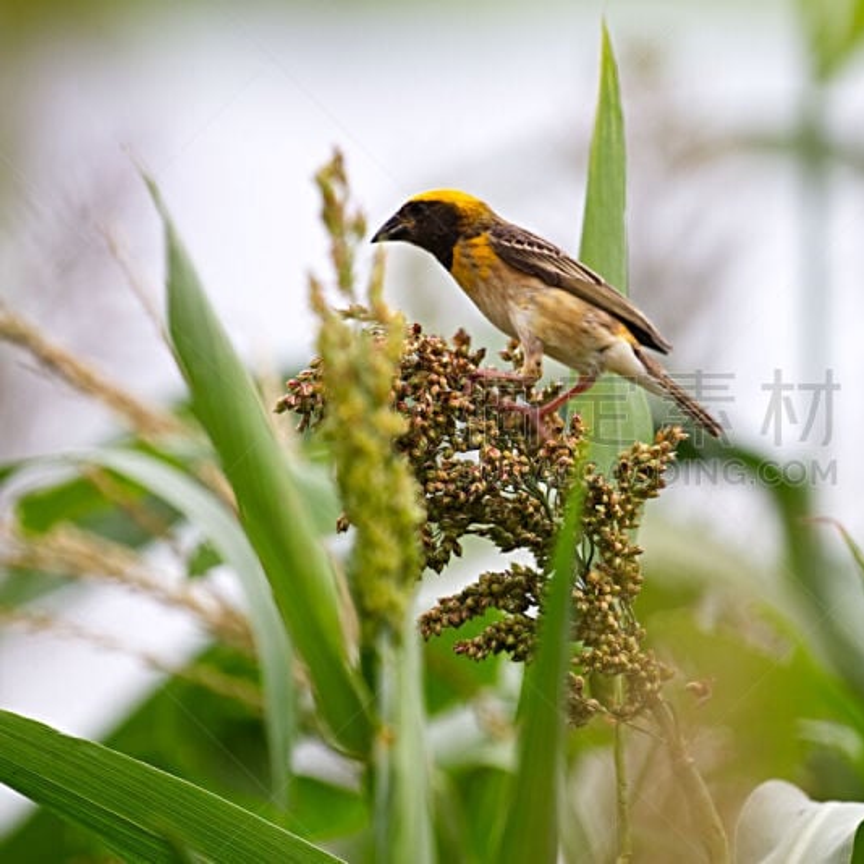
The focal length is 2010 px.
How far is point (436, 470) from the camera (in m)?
0.671
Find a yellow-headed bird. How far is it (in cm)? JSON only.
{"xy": [539, 296], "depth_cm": 75.2}
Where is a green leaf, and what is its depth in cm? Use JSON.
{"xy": [267, 495], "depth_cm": 63.5}
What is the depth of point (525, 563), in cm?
69.6
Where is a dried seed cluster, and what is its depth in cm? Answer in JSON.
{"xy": [520, 513], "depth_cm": 67.6}
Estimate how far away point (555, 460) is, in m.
0.677
